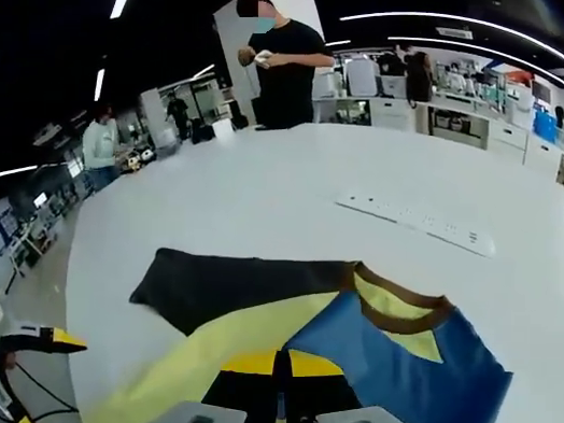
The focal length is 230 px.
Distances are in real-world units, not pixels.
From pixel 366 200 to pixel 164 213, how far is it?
489mm

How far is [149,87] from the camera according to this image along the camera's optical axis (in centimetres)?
405.7

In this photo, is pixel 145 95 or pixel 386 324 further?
pixel 145 95

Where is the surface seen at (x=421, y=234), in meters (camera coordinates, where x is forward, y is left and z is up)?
(0.298, -0.211, -0.028)

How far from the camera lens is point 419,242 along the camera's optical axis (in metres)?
0.285

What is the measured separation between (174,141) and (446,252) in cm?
161.4

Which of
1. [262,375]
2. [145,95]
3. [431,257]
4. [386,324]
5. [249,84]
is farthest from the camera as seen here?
[145,95]

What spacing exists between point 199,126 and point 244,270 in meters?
1.245

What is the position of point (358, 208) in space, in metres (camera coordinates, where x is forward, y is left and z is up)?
(0.385, -0.135, 0.008)

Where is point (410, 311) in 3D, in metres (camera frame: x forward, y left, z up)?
(0.198, -0.139, -0.102)

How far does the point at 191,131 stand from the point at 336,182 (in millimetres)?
1184

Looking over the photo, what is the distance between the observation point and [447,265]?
23.9cm

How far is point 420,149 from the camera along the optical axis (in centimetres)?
58.0

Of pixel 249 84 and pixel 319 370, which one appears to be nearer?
pixel 319 370

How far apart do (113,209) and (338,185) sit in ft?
2.745

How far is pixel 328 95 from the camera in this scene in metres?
2.318

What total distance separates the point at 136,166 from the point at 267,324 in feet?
4.676

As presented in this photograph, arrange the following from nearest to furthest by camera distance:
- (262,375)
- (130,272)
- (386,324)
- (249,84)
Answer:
1. (262,375)
2. (386,324)
3. (130,272)
4. (249,84)

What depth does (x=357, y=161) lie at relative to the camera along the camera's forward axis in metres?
0.553

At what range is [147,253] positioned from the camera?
40.8cm

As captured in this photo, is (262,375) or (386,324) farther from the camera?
(386,324)

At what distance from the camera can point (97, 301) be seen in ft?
1.017

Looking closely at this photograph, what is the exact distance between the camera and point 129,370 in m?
0.189
